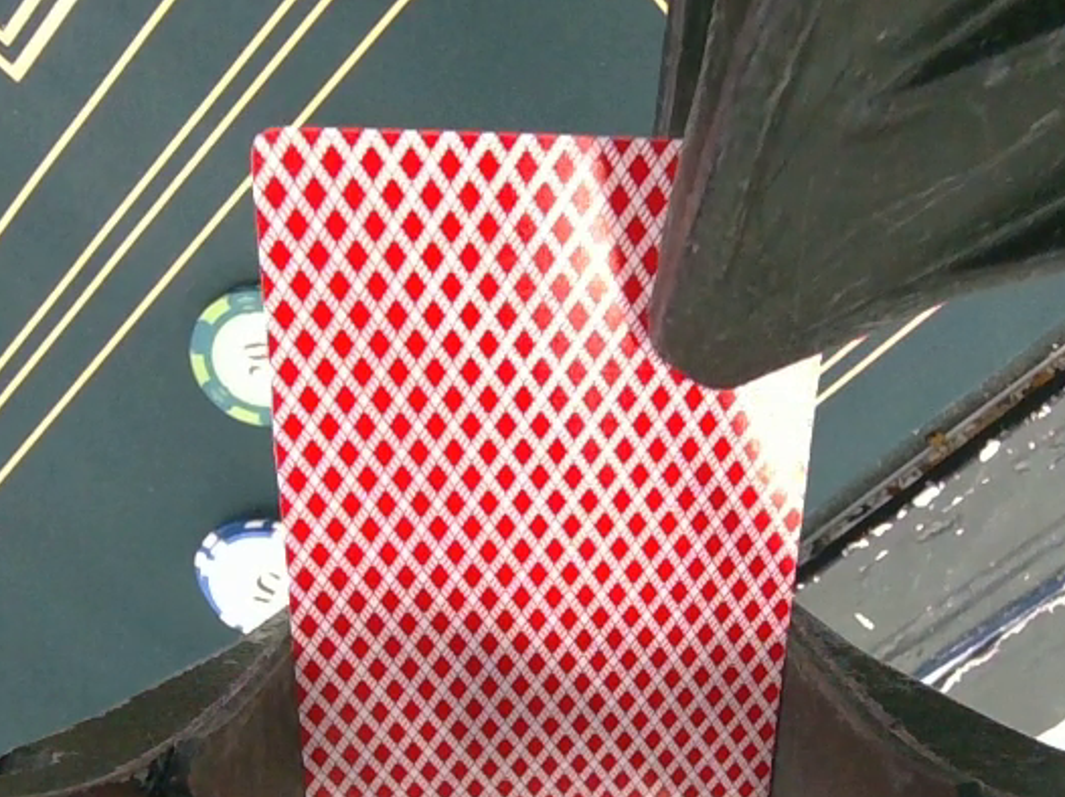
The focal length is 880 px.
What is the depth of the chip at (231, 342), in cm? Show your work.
Real size ≈ 3.6 cm
Edges: (231, 290), (231, 415)
Apparent size = 415 - 290 = 125 px
Distance from the camera = focal length · real size / apparent size = 880 · 3.6 / 125 = 25.3 cm
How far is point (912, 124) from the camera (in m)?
0.063
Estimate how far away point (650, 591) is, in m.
0.107
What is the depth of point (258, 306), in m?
0.241
